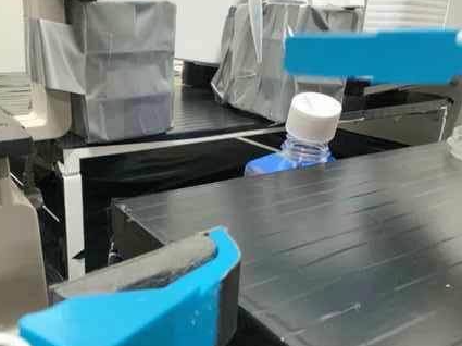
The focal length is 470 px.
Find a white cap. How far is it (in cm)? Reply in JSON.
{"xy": [313, 113], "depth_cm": 35.9}
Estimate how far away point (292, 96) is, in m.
0.467
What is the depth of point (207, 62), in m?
0.654
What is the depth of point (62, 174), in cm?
38.7
